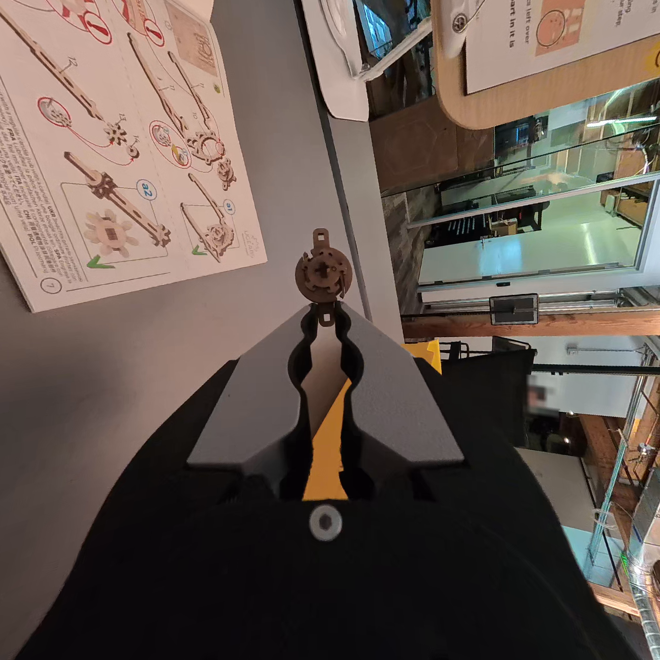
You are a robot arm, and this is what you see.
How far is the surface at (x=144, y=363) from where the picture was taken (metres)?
0.14
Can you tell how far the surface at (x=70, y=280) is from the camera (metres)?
0.12
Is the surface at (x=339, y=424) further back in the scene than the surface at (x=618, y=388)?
No.
